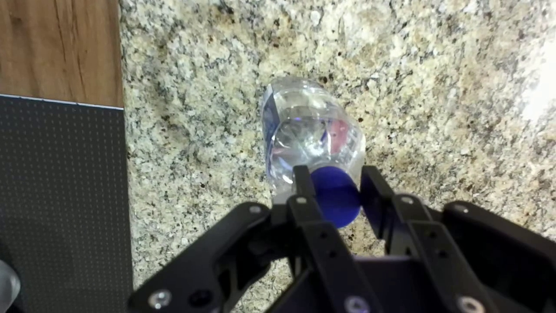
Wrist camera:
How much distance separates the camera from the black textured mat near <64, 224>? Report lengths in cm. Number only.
136.2

